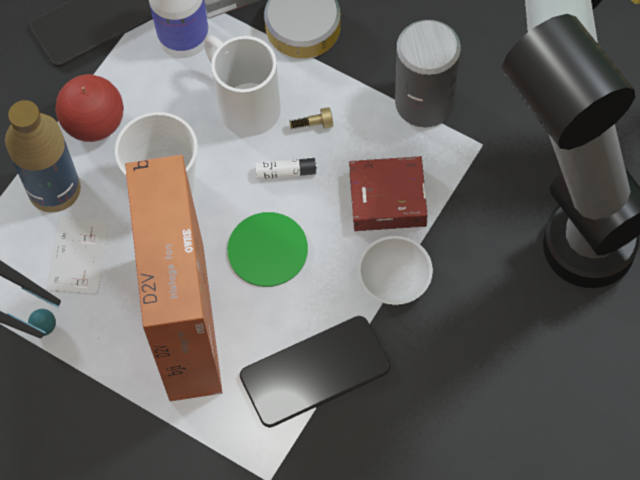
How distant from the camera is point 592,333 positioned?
5.260 feet

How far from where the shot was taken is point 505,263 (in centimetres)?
163.9

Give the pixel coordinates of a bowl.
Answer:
(395, 270)

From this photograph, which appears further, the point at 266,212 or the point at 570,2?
the point at 266,212

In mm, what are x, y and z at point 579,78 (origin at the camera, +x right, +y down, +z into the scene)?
(201, -125, 1205)

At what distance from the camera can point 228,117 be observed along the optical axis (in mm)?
1687

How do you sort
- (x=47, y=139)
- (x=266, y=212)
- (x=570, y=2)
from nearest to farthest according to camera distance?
(x=570, y=2)
(x=47, y=139)
(x=266, y=212)

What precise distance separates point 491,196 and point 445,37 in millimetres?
182

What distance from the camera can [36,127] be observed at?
1545 mm

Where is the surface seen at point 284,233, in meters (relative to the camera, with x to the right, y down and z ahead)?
(-0.038, -0.007, 1.656)

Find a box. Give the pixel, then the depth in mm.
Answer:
(173, 278), 1414 mm

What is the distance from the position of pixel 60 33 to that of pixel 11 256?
27.5 cm

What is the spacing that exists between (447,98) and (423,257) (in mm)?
176

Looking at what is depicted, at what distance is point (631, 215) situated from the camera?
1.50 meters

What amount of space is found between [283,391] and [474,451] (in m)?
0.20

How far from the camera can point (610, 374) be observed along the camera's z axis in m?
1.58

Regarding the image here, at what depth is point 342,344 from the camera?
62.86 inches

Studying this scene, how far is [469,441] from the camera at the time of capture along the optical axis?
5.114 ft

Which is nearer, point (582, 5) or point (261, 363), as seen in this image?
point (582, 5)
